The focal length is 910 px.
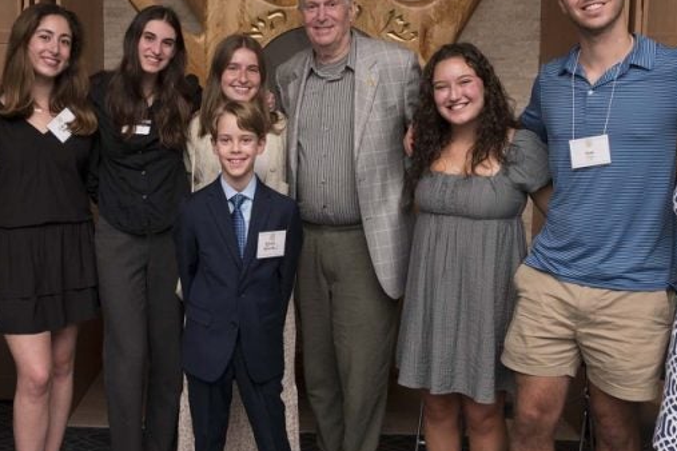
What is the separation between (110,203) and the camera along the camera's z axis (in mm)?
3080

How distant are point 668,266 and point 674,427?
17.8 inches

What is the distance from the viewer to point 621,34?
8.76 feet

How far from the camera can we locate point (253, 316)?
2817mm

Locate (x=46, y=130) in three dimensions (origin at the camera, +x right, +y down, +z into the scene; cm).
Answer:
(-96, -31, 290)

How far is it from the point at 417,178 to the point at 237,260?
651 mm

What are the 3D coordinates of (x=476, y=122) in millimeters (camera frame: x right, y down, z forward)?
(426, -326, 2895)

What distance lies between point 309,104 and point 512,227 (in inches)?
31.9

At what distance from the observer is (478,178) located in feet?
9.39

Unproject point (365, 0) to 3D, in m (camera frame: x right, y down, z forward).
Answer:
(0.13, -1.11, 4.46)

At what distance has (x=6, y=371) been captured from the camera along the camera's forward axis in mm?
4415

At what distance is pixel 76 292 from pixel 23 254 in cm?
25

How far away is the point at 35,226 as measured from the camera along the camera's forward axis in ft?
9.54

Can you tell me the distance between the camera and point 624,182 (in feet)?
8.61

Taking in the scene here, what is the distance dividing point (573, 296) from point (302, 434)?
1834 millimetres

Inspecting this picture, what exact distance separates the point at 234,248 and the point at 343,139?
1.95ft

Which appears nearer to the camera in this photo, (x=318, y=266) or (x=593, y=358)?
(x=593, y=358)

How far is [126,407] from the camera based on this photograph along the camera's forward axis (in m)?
3.22

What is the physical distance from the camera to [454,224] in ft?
9.50
